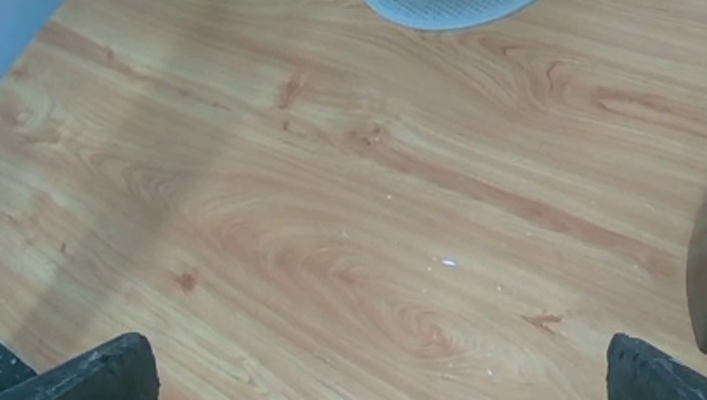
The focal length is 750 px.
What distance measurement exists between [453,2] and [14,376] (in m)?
0.43

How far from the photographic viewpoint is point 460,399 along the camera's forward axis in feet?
1.41

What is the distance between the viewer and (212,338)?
0.52 m

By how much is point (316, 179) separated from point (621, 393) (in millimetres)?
429

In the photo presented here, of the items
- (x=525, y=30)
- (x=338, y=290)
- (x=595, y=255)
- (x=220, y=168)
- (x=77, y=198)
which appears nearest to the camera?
(x=595, y=255)

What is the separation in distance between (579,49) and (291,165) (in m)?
0.22

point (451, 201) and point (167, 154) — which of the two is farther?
point (167, 154)

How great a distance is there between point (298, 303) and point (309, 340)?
0.03 m

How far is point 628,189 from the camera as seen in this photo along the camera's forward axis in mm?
452

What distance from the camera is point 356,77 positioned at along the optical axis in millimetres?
582

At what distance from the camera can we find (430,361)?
0.45 m

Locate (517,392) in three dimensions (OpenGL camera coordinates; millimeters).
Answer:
(95, -111, -417)

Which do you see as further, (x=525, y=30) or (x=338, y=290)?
(x=525, y=30)

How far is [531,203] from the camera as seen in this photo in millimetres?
473

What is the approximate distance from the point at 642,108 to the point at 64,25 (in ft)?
1.83

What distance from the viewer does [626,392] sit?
0.12m

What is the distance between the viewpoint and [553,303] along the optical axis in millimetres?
435

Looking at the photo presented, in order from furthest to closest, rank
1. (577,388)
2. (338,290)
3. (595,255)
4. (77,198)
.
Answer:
(77,198)
(338,290)
(595,255)
(577,388)

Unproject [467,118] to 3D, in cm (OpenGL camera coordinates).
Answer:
(8.1, 5.6, -52.5)

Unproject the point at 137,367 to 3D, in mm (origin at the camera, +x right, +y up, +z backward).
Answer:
(-40, -31, -138)

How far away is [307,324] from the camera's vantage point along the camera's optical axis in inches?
19.38

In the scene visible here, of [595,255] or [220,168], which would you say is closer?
[595,255]

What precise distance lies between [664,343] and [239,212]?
0.31 meters
